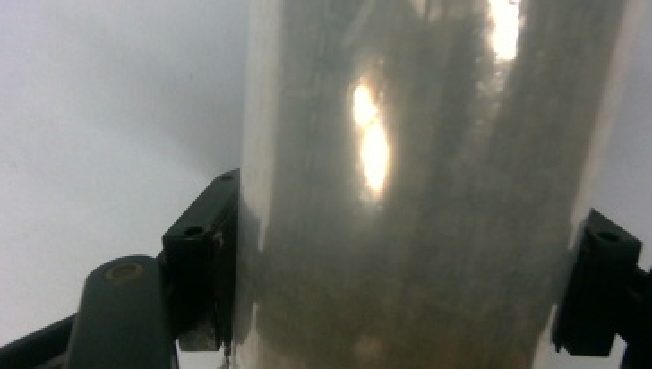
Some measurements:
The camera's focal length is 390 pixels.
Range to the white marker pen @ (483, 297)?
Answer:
This image doesn't seem to have a white marker pen in it.
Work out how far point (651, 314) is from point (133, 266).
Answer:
approx. 8.8 cm
